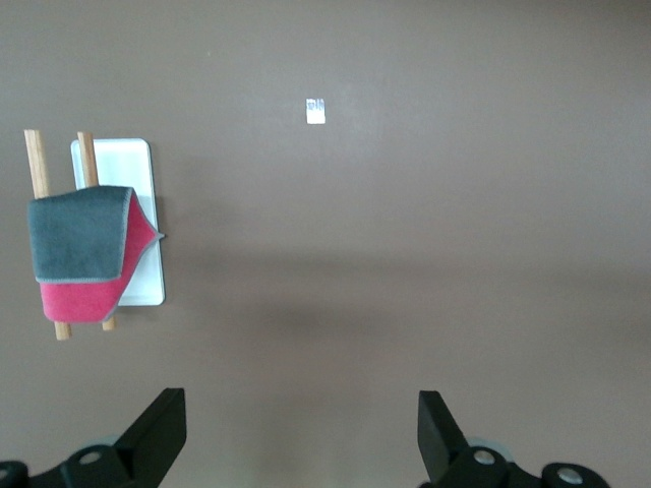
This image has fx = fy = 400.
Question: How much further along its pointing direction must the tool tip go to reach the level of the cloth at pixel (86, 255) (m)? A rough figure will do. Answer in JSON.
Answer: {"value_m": 0.29}

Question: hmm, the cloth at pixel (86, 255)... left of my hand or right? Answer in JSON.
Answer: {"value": "left"}

